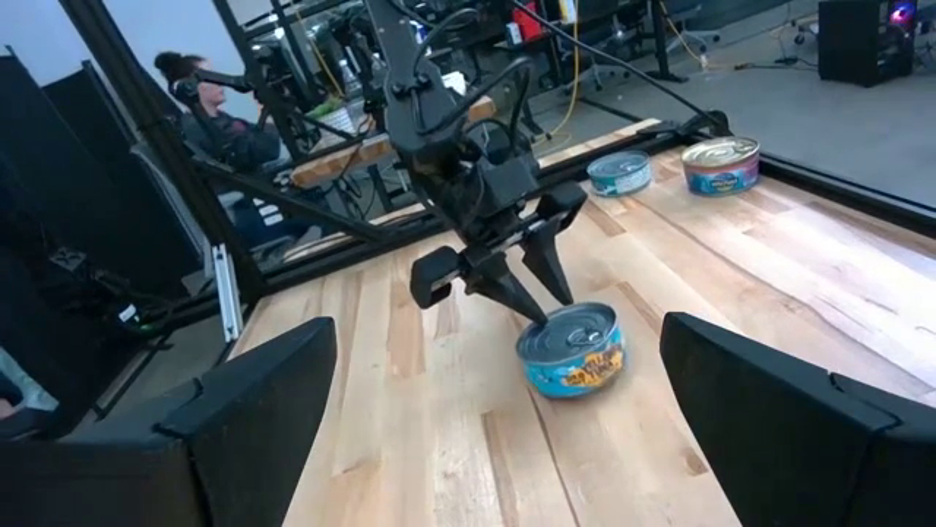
wrist image vertical delta from the gripper axis to the can at (571,350) (m): down 0.136
the can at (571,350) forward separation from fingertips along the tool axis (m): 0.222
the can at (571,350) lateral side relative to the gripper: right
